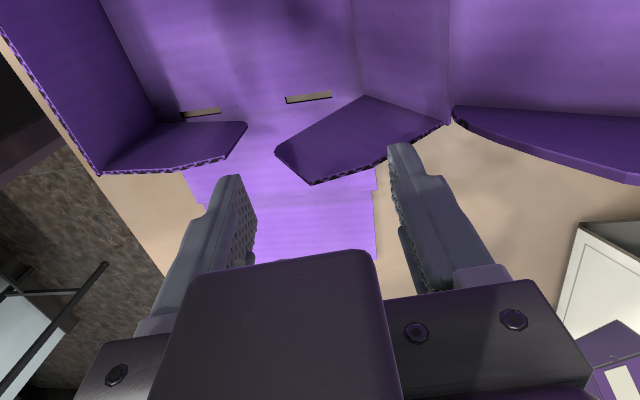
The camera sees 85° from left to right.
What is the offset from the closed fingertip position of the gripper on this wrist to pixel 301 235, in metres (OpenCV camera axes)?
(-0.014, 0.035, 0.121)

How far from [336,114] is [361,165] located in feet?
0.18

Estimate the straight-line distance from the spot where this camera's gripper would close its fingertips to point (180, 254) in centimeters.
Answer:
6.7

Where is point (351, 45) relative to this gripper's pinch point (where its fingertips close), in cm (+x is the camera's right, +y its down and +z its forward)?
(1.8, -7.7, 2.9)

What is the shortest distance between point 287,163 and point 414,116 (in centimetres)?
6.5

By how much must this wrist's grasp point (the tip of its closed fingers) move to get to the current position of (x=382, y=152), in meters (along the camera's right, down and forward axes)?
(0.028, -0.014, -0.007)

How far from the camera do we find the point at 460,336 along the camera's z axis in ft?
0.21

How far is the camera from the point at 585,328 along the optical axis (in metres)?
0.26

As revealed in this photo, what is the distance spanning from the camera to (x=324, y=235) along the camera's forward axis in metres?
0.28

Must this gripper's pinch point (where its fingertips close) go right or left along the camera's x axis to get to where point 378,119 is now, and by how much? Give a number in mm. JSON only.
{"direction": "right", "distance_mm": 30}

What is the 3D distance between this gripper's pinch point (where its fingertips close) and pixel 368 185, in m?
0.09

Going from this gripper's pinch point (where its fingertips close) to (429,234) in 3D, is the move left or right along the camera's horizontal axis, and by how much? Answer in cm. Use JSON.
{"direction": "right", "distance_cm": 3.2}

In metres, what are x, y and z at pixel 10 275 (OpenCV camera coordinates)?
(-1.582, 0.386, 1.774)

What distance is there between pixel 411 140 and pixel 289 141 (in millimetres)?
66

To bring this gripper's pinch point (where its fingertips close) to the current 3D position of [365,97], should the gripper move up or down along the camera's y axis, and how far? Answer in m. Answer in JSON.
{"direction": "up", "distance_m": 0.051}

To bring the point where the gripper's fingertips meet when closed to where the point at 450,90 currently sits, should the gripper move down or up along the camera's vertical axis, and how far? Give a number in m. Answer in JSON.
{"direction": "up", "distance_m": 0.039}

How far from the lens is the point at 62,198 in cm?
147.5

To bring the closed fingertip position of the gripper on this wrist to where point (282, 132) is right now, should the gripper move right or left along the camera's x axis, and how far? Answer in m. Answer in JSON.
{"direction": "left", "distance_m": 0.023}

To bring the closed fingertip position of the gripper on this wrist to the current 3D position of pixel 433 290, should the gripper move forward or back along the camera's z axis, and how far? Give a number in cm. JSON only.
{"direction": "back", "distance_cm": 6.1}

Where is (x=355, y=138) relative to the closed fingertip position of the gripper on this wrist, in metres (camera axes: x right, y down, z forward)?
(0.018, -0.023, 0.009)
